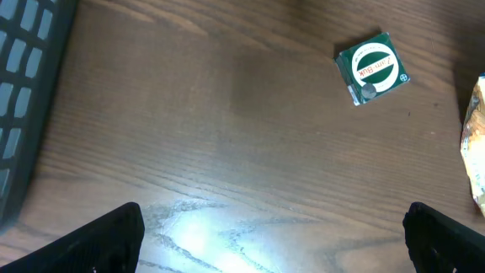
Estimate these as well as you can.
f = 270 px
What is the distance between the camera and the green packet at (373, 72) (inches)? 12.0in.
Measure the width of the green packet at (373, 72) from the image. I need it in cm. 6.6cm.
